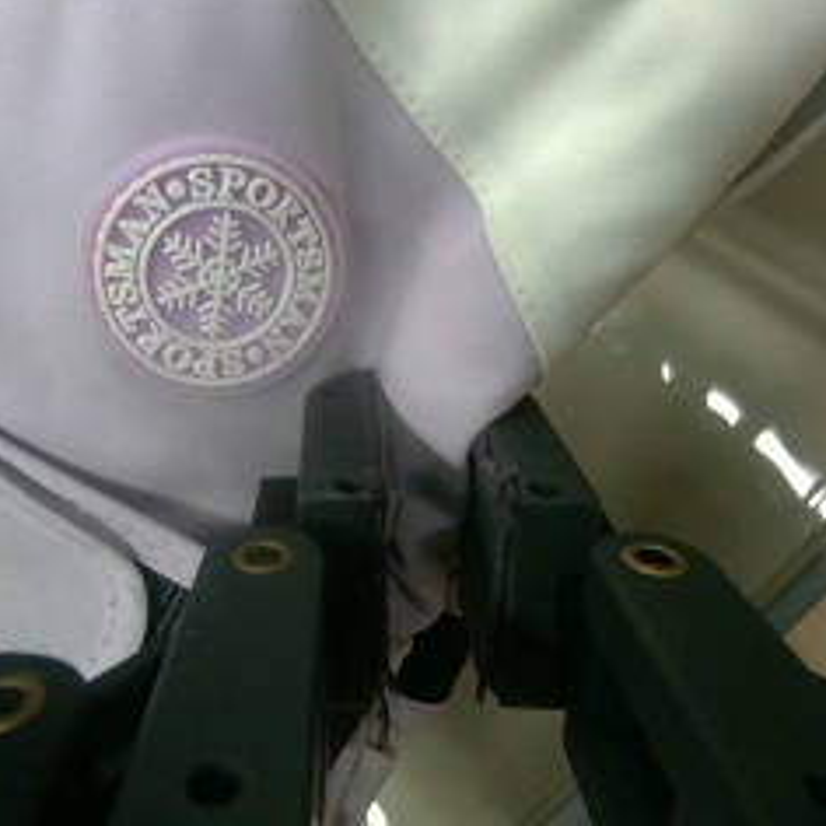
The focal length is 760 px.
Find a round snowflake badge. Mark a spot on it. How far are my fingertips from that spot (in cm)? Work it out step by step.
Where the fingertips would meet: at (398, 449), depth ~ 11.2 cm
Round snowflake badge: at (211, 246), depth ~ 8.7 cm
Forward = object depth - fingertip depth = 8.7 - 11.2 = -2.5 cm
Right of the fingertips ~ -2.3 cm
Down from the fingertips ~ -2.5 cm
Total distance = sqrt(forward**2 + right**2 + down**2) = sqrt((-2.5)**2 + (-2.3)**2 + (-2.5)**2) = 4.2 cm
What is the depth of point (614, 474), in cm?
22.9
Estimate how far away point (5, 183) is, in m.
0.09
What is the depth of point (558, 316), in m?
0.09
